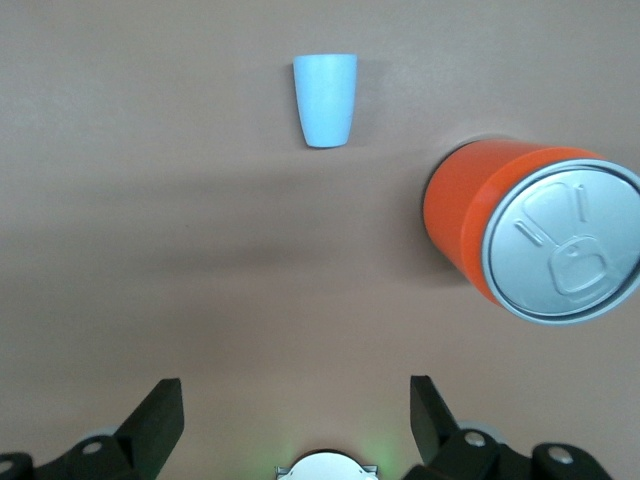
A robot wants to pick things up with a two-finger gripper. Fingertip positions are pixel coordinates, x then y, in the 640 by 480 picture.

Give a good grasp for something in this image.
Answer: [[289, 105], [362, 102]]

